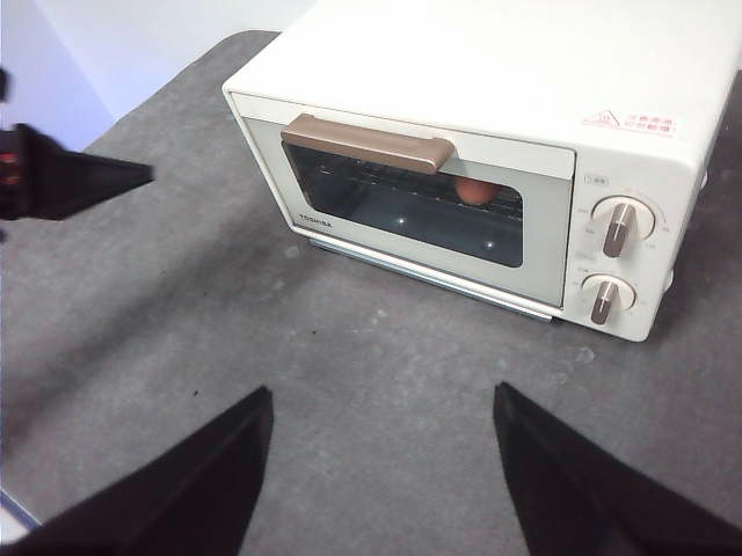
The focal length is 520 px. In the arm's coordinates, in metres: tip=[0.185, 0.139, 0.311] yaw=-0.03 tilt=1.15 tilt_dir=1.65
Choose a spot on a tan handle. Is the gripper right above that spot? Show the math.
Tan handle: pixel (383, 147)
Going straight down, the gripper lands: below the image
Offset right in the image ≈ -0.020 m
Offset up in the image ≈ 0.249 m
Image right, in the arm's axes = (cos(yaw), sin(yaw)) = (cos(-0.03), sin(-0.03)) = (1.000, -0.030)
Image up, in the arm's axes = (-sin(yaw), cos(yaw)) = (0.030, 1.000)
Move = offset right · image right + offset up · image up = -0.020 · (1.000, -0.030) + 0.249 · (0.030, 1.000) = (-0.013, 0.250) m
New position = tip + move = (0.185, 0.139) + (-0.013, 0.250) = (0.172, 0.389) m
Distance to move = √((-0.013)² + 0.250²) = 0.250 m
Lined up (within 0.02 m)? 0.250 ≥ 0.02, so no
